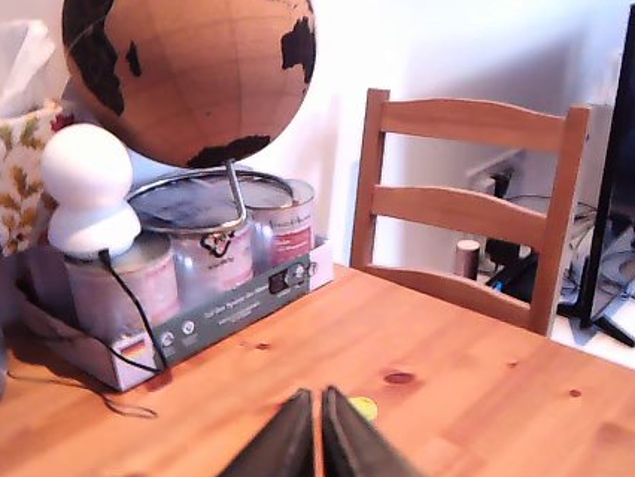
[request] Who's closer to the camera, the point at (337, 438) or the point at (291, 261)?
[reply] the point at (337, 438)
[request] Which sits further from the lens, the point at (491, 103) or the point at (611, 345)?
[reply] the point at (611, 345)
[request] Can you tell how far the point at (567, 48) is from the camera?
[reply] around 177.4 centimetres
